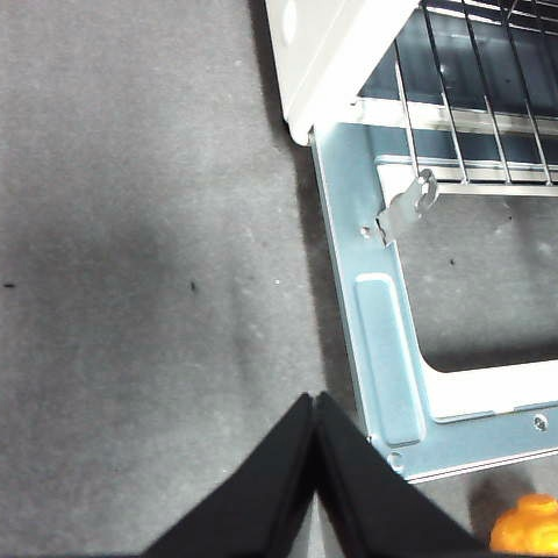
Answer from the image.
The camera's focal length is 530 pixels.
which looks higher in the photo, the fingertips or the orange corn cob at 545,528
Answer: the fingertips
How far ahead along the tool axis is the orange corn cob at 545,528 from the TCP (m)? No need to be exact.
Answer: 0.07
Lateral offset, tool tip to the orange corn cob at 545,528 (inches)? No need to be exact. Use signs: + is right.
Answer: +4
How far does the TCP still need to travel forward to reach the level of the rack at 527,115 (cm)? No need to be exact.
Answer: 22
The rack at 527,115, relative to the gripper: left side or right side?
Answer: right
